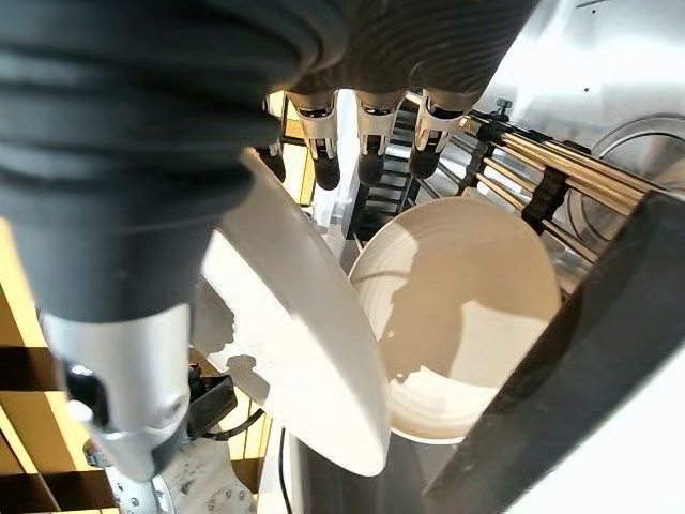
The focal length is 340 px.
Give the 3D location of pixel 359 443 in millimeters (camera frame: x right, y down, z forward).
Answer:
(13, 67, 134)

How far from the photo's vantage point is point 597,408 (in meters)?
0.111

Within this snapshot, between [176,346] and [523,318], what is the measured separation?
240 millimetres

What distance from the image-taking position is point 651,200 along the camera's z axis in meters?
0.092

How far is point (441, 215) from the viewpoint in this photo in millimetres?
297

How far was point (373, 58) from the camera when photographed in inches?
2.87

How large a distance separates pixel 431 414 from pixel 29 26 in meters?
0.283

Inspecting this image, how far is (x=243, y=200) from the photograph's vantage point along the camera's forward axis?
0.063 meters

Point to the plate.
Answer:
(305, 333)

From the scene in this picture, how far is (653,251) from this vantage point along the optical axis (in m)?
0.094

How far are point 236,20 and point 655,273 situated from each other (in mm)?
120

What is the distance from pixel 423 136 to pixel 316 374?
96 millimetres

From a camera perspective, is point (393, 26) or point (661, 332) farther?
point (661, 332)

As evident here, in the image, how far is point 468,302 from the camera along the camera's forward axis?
284mm

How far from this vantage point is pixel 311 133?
0.451ft

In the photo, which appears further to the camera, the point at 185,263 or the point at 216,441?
the point at 216,441

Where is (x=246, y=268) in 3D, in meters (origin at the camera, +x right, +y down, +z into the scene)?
(-0.020, -0.001, 0.084)

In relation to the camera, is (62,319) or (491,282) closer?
(62,319)
